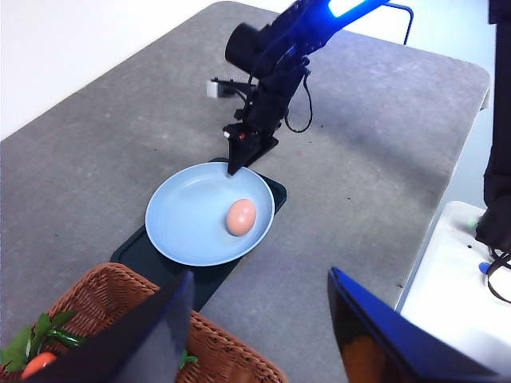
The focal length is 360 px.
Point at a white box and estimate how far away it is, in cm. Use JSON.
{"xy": [455, 279], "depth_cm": 51.5}
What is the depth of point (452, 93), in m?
0.80
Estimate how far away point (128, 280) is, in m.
0.46
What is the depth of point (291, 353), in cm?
45.9
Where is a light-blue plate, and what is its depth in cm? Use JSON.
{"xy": [188, 228], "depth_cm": 58.0}
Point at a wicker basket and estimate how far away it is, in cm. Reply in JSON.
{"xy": [112, 291], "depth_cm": 48.3}
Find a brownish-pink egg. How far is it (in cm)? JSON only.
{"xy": [239, 216], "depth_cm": 55.4}
